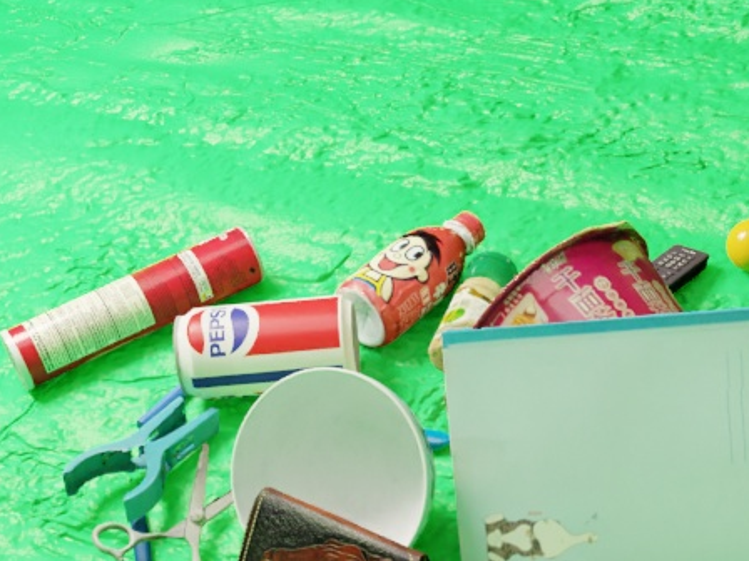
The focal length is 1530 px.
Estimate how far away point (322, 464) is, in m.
0.98
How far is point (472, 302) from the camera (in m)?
1.15
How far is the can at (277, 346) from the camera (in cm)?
115.4
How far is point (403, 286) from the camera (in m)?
1.17
